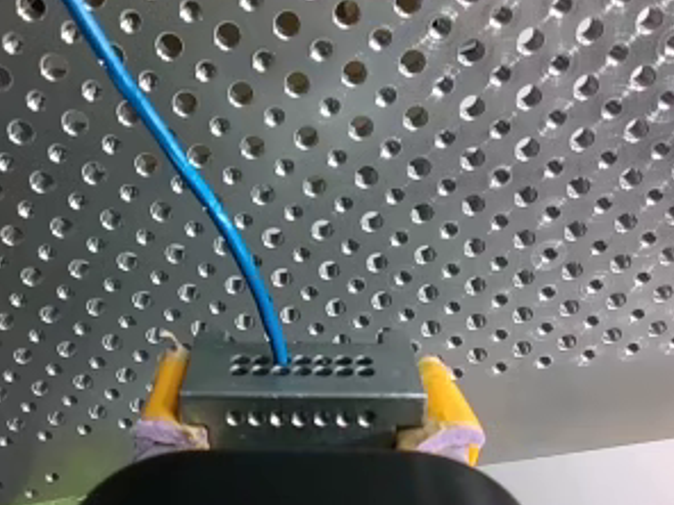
Who's farther from the camera here, the point at (511, 103) or the point at (538, 351)?
the point at (538, 351)

Depth to the perforated metal table at (547, 212), please.
about 11.1 in

What depth would a depth sensor at the camera report for the point at (317, 73)?
about 9.1 in

Find the distance between the point at (315, 394) and the camera.
about 4.2 in

Tell me whether the point at (76, 62) is closer to the camera than the point at (520, 301).
yes

distance camera the point at (406, 92)
about 9.3 in

how far is it the point at (511, 103) to the perforated metal table at (547, 212)
about 2.2 in

